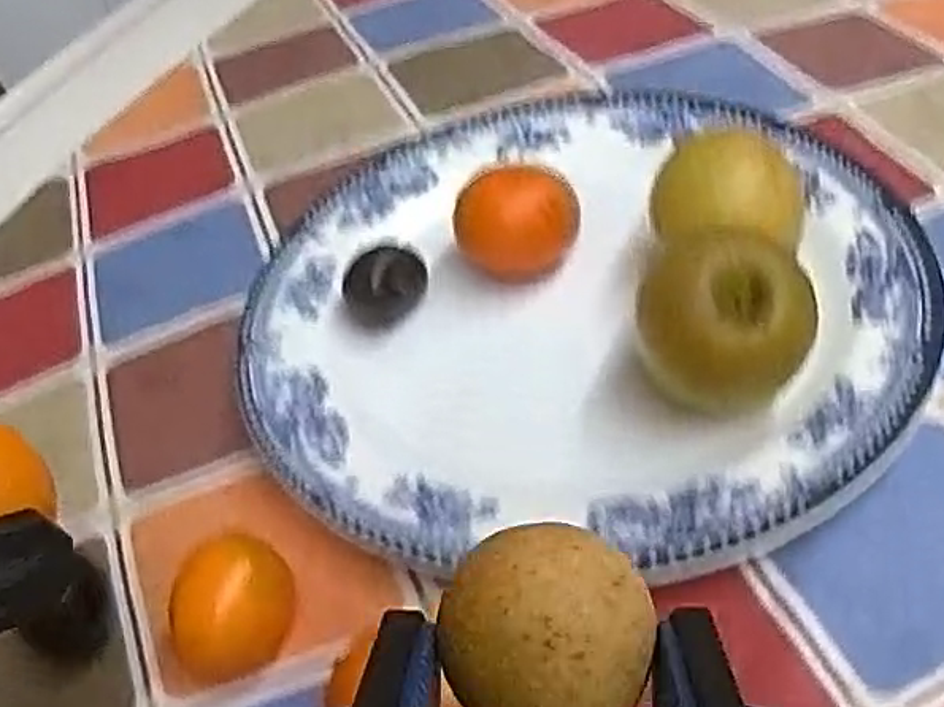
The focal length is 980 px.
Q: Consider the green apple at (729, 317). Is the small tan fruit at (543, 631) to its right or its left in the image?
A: Left
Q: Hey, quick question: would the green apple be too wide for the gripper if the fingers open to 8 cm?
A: Nope
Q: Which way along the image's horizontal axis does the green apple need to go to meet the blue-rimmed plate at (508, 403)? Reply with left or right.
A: Left
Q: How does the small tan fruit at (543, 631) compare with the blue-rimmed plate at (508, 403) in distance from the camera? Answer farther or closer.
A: Closer
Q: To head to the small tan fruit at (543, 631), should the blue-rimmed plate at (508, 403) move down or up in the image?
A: Down
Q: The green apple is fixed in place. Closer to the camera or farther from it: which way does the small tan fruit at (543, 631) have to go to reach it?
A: Farther
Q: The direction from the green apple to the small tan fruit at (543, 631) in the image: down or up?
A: Down
